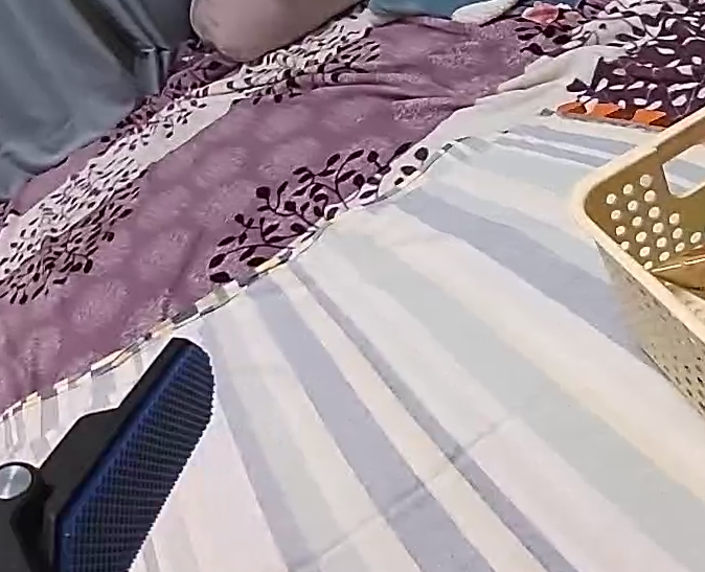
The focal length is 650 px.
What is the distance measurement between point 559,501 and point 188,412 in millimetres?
248

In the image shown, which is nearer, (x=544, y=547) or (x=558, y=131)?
(x=544, y=547)

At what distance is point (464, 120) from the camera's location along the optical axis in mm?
784

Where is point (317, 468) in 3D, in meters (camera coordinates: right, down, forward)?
(-0.025, 0.116, 0.396)

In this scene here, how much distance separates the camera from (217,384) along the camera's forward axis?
0.520 metres

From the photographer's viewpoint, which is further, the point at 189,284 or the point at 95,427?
the point at 189,284

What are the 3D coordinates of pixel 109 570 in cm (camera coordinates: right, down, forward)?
(-3.5, 4.0, 7.9)

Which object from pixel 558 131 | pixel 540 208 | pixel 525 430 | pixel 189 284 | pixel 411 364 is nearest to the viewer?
pixel 525 430

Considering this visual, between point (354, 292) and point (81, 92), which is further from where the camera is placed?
point (81, 92)

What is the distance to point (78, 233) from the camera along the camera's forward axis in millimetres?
1043

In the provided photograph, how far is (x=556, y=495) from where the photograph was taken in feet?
0.999

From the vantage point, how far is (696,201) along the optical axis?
31.6 centimetres

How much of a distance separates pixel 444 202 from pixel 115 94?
3.521 feet

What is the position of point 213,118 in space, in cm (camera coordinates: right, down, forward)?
(-26.7, -30.3, 116.6)

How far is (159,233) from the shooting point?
3.026 feet

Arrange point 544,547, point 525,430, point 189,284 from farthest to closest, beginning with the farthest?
1. point 189,284
2. point 525,430
3. point 544,547

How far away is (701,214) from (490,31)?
2.375 feet

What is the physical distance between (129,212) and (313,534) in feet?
2.554

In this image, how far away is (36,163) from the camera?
1360 millimetres

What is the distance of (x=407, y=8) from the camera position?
3.554 feet

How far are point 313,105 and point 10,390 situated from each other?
644 millimetres

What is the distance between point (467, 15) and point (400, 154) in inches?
14.45

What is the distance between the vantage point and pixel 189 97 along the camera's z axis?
1.277 metres
